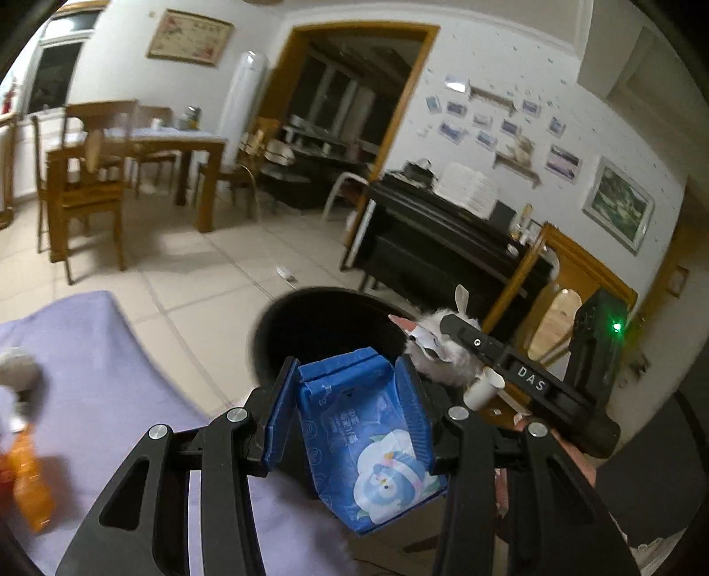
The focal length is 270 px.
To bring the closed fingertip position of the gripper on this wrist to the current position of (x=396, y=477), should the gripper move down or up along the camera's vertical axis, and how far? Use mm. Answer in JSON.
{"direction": "down", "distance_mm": 37}

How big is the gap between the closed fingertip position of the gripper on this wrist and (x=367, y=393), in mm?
16

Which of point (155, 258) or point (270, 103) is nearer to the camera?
point (155, 258)

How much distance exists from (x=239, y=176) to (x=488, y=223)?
2.106 metres

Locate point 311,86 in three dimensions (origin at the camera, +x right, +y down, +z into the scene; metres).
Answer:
(-0.585, -3.327, 3.389)

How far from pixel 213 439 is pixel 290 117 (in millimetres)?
4406

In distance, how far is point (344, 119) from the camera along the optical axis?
14.029ft

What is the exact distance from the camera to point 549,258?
4.548 ft

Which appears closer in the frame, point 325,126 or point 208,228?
point 208,228

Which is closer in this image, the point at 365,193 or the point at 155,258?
the point at 155,258

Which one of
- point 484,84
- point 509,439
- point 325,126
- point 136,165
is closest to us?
point 509,439

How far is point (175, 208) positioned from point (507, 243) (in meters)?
2.782

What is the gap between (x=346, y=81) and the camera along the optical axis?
3742 millimetres

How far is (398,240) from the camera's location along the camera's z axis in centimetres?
173.6

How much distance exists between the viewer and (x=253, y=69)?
2.264 meters

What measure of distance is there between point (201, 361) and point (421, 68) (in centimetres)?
270.0

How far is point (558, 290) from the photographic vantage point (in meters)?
0.629

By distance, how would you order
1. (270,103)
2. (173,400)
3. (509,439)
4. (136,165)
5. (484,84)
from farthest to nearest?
(270,103)
(136,165)
(484,84)
(173,400)
(509,439)

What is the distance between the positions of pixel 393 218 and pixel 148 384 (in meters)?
2.200

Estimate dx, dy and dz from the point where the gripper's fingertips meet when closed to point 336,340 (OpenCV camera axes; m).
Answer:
(-0.019, 0.035, 0.307)

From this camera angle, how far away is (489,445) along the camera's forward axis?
0.215 ft

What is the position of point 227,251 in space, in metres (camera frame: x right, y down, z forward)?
(-0.888, -0.336, 1.868)

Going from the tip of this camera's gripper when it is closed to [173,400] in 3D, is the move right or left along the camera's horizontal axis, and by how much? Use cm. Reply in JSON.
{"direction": "left", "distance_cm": 15.4}

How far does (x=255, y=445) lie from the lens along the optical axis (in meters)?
0.074

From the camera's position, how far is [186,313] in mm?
1226

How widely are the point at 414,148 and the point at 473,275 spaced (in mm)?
1186

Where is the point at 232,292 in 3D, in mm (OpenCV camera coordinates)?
(-676, -23, 1502)
